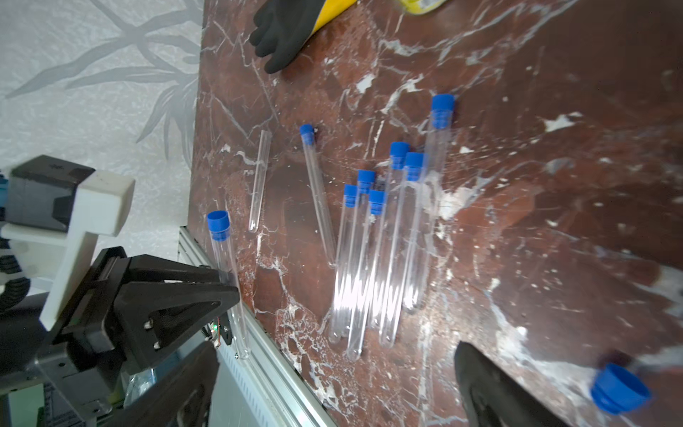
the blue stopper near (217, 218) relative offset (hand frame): left 90 millimeters, then up 4 millimeters, then forward 99 millimeters
